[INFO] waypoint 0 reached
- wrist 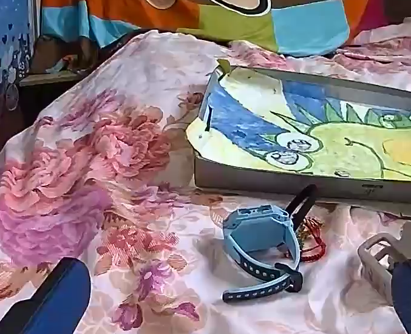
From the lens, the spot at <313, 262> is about 0.290 m away.
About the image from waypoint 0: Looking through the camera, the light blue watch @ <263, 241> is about 0.304 m away.
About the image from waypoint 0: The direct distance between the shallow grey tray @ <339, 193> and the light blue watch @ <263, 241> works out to 0.112 m.
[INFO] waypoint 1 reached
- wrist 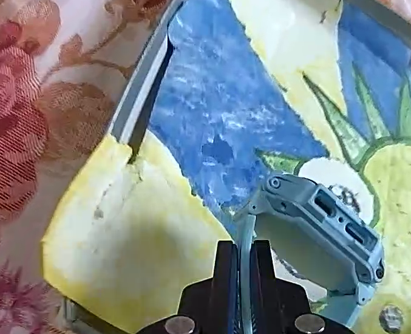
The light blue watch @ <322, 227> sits 0.123 m from the camera.
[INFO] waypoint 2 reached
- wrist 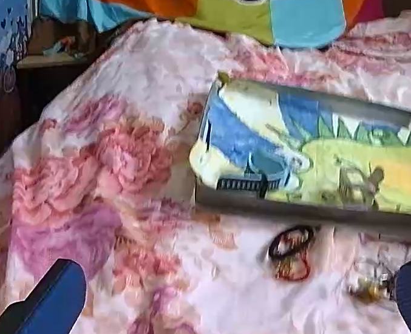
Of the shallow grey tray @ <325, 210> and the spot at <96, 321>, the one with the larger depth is the shallow grey tray @ <325, 210>.
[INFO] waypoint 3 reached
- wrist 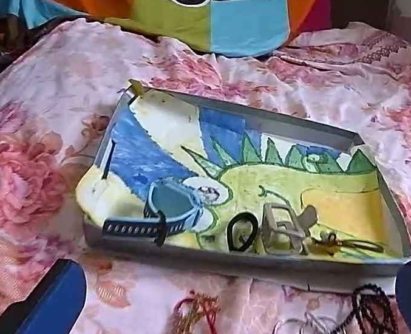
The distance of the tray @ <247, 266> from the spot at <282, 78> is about 0.773 m.
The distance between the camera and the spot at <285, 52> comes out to 1.350 m.
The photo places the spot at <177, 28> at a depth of 1.232 m.
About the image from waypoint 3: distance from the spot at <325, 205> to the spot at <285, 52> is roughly 1.033 m
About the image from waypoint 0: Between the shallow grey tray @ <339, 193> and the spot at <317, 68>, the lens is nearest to the shallow grey tray @ <339, 193>.
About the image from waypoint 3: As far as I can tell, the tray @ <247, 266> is 0.346 m from the camera.
